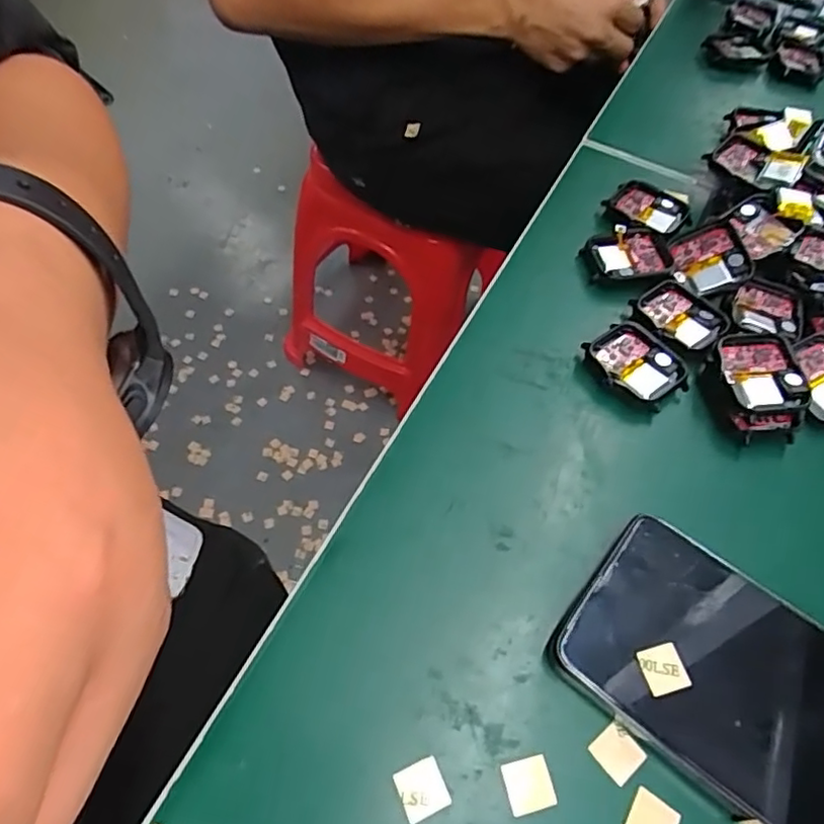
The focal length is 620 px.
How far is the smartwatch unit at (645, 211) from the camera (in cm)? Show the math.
Edges: (603, 200), (685, 223)
True size ≈ 5.2 cm
Apparent size = √((685 − 603)² + (223 − 200)²) = 85 px
Depth = focal length × true size ÷ apparent size = 620 × 5.2 ÷ 85 = 37.9 cm
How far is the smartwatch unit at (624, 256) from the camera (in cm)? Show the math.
Edges: (578, 255), (666, 246)
True size ≈ 5.0 cm
Apparent size = √((666 − 578)² + (255 − 246)²) = 88 px
Depth = focal length × true size ÷ apparent size = 620 × 5.0 ÷ 88 = 35.2 cm
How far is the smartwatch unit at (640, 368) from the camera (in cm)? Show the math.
Edges: (602, 333), (670, 394)
True size ≈ 4.6 cm
Apparent size = √((670 − 602)² + (394 − 333)²) = 91 px
Depth = focal length × true size ÷ apparent size = 620 × 4.6 ÷ 91 = 31.3 cm
